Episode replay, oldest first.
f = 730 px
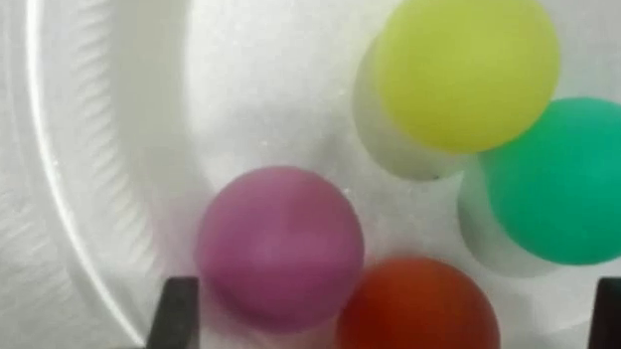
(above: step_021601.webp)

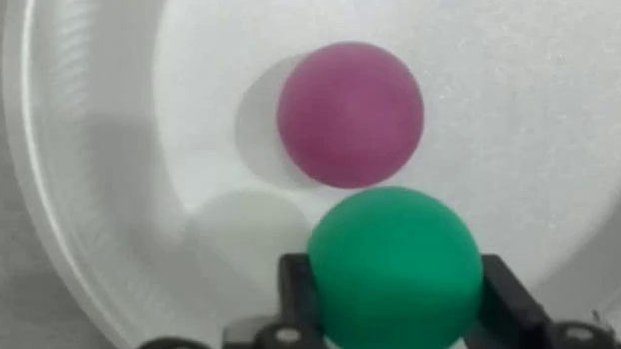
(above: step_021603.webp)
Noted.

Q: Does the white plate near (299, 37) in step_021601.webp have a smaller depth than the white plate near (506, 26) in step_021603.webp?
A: yes
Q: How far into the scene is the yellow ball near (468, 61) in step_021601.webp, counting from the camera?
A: 15.6 cm
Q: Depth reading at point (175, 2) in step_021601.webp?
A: 17.6 cm
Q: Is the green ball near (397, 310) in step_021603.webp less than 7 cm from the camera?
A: no
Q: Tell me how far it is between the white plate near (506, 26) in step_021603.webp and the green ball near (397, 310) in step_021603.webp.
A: 11.1 cm
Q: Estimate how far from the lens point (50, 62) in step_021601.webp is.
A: 16.3 cm
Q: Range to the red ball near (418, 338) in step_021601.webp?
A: 16.5 cm
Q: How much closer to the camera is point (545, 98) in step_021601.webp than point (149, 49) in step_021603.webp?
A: 4.5 cm
